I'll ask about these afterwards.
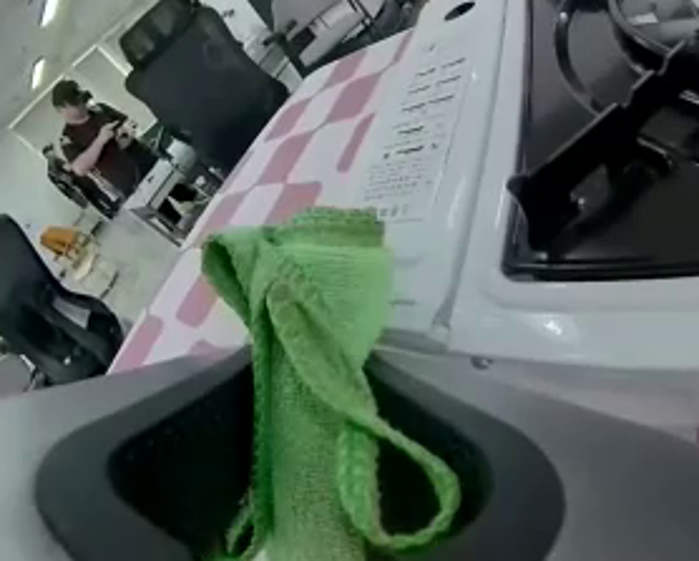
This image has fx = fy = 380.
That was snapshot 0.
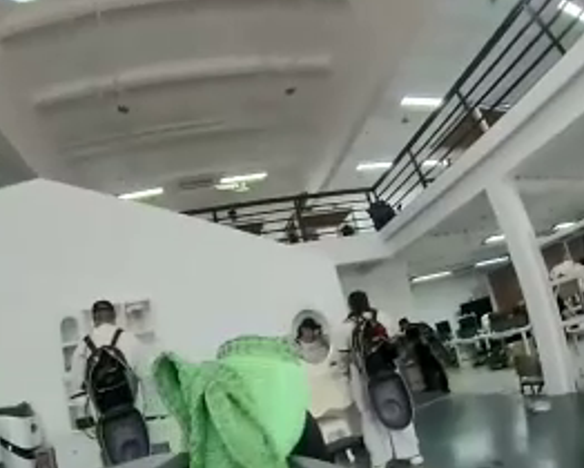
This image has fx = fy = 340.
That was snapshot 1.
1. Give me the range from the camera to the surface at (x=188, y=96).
624.3 cm
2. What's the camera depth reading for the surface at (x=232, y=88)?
641.1 cm
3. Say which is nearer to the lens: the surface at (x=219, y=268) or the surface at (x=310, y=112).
The surface at (x=219, y=268)
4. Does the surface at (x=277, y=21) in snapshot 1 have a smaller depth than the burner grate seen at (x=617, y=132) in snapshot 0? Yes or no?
No
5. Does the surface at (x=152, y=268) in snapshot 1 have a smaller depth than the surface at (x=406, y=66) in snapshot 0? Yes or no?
No
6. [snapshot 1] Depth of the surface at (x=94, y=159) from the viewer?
670.3 cm
